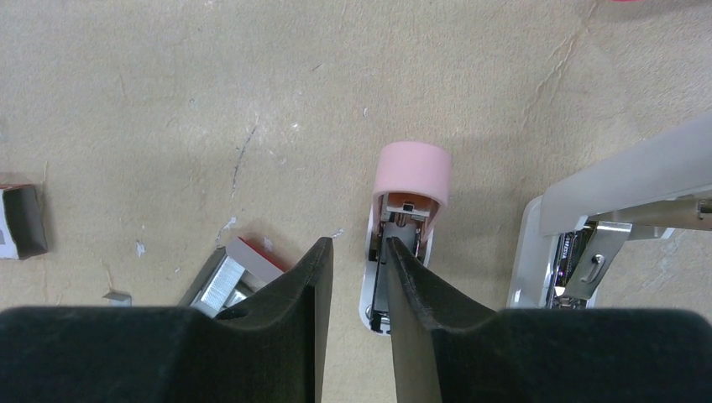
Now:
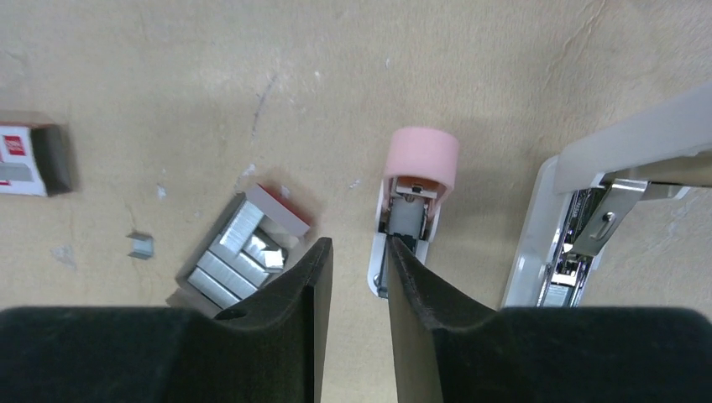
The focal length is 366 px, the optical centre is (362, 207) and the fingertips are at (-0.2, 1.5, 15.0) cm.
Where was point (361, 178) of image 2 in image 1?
[345, 227]
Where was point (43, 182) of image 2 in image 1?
[15, 244]
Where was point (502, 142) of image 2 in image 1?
[485, 184]
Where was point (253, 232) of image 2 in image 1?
[235, 288]
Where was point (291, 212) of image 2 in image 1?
[274, 265]
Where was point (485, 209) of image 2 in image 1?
[474, 251]
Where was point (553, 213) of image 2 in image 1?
[542, 256]
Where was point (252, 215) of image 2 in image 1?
[234, 270]
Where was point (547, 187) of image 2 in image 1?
[533, 229]
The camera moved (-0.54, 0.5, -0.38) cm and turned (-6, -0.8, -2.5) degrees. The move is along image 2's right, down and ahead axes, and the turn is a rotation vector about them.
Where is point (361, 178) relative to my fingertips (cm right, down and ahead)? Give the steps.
Match in image 1: (345, 227)
Lens distortion: small
With the camera's turn undone = (345, 227) rotated by (6, 0.8, 2.5) degrees = (350, 188)
Parallax in x = 350 - 361 = -11 px
Pixels from centre = 350 - 362 = -12 px
Depth = (focal length × move right - pixels from centre × move ahead) / parallax = (366 × (-0.54) - (-12) × (-0.38)) / (-11) = (-197.64 - 4.56) / (-11) = -202.2 / (-11) = 18.4 cm
Right of the camera = (x - centre x) × depth / focal length = (361 - 362) × 18.4 / 366 = -0.1 cm
Down from the camera = (y - centre y) × depth / focal length = (178 - 207) × 18.4 / 366 = -1.5 cm
From the fingertips = (right, down, depth) - fingertips = (-0.1, -1.5, 18.4) - (-0.2, 1.5, 15.0) = (0.1, -3.0, 3.4) cm
Would the fingertips close on that exact spot? no
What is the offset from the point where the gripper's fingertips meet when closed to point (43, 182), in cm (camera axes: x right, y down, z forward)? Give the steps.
Match in image 1: (15, 244)
Lens distortion: small
With the camera's turn undone = (15, 244) rotated by (6, 0.8, 2.5) degrees = (25, 191)
Parallax in x = 25 - 43 = -18 px
Pixels from centre = 25 - 362 = -337 px
Depth = (focal length × move right - pixels from centre × move ahead) / parallax = (366 × (-0.54) - (-337) × (-0.38)) / (-18) = (-197.64 - 128.06) / (-18) = -325.7 / (-18) = 18.1 cm
Right of the camera ≈ -16.1 cm
Down from the camera ≈ -1.3 cm
From the fingertips = (right, down, depth) - fingertips = (-16.1, -1.3, 18.1) - (-0.2, 1.5, 15.0) = (-15.9, -2.8, 3.1) cm
Would the fingertips close on that exact spot? no
